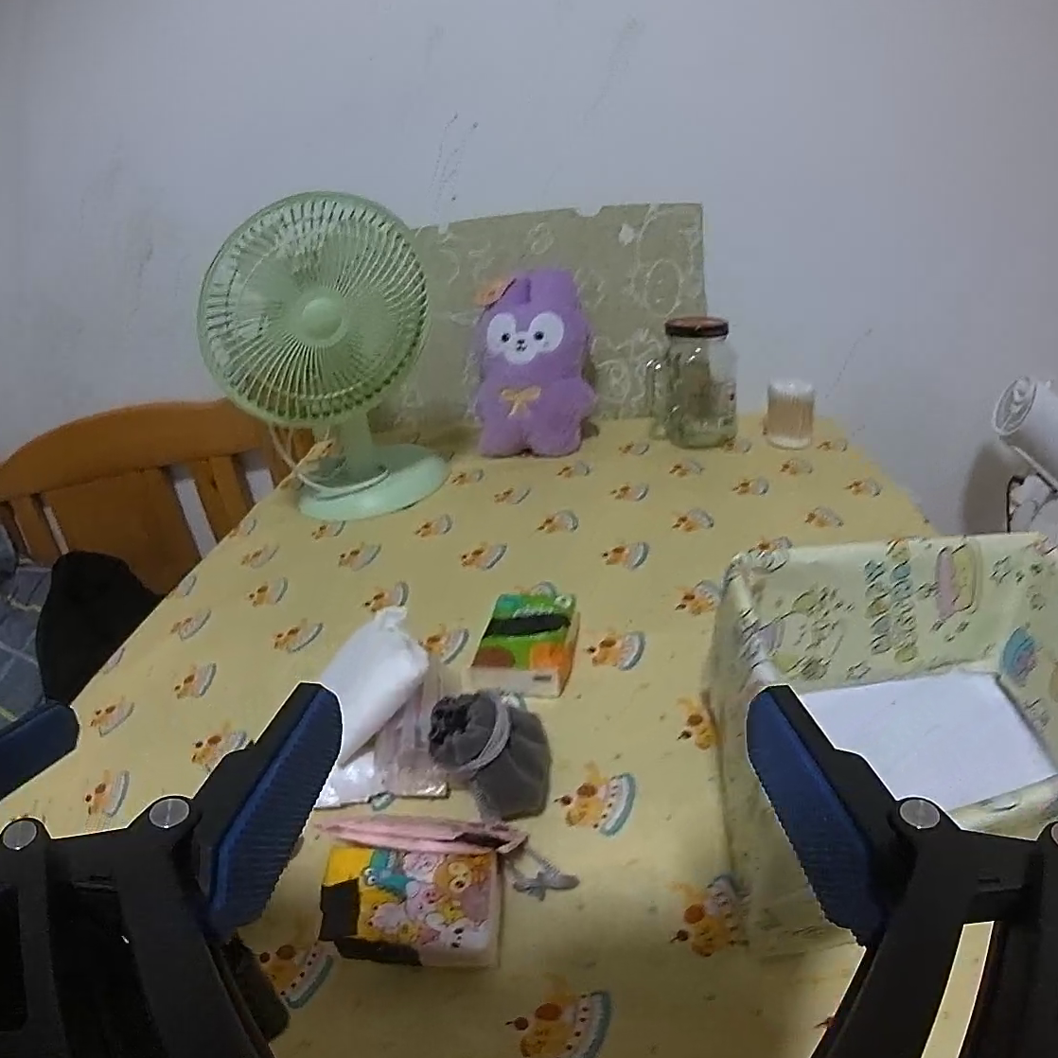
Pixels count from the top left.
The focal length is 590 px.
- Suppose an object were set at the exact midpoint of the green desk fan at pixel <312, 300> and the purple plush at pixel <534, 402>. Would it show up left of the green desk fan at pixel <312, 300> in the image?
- no
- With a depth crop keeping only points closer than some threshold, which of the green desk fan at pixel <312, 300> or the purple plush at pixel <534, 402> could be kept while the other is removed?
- the green desk fan
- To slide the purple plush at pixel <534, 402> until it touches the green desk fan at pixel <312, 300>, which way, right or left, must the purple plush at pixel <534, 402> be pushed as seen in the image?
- left
